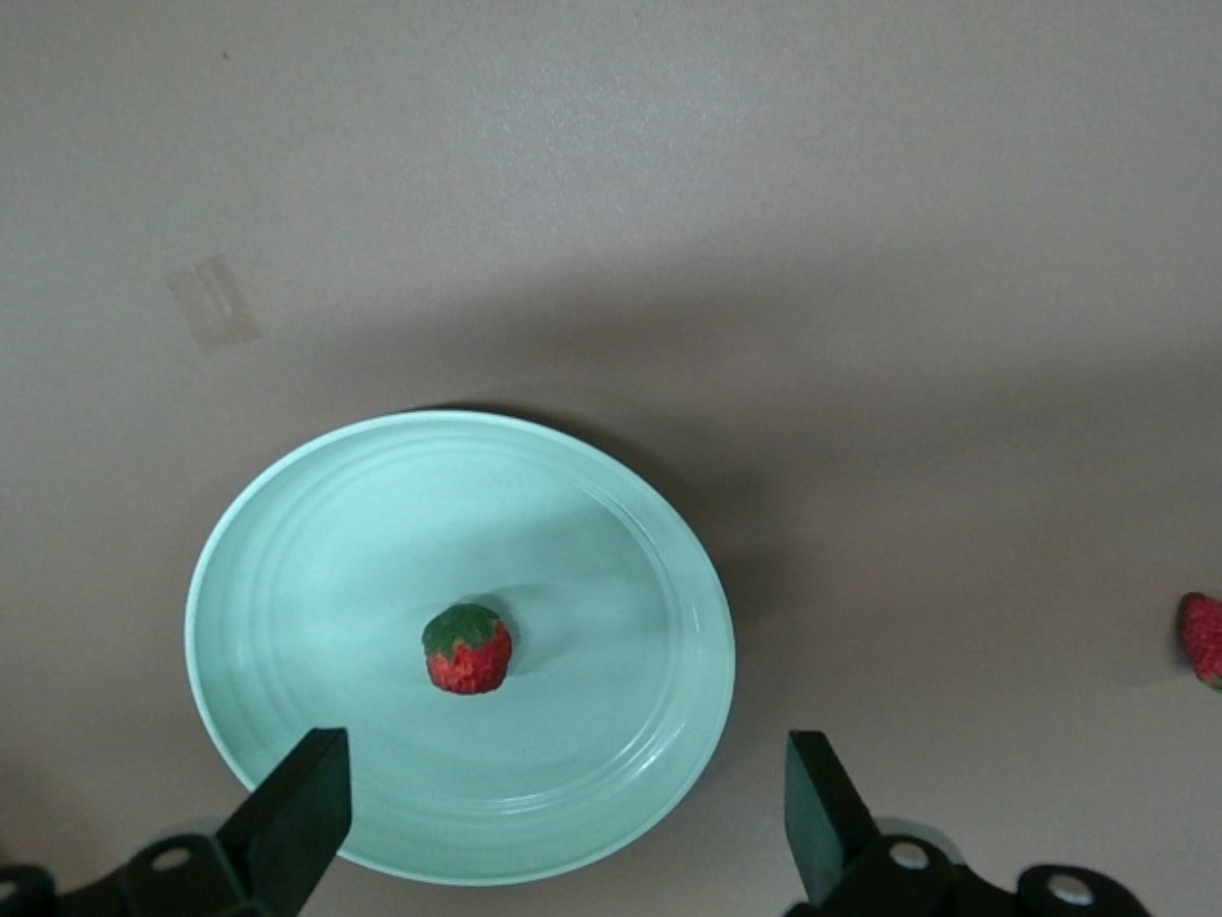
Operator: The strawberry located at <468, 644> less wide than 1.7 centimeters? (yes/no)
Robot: no
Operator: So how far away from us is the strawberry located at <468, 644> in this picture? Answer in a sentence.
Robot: The photo places the strawberry located at <468, 644> at a depth of 26.0 centimeters.
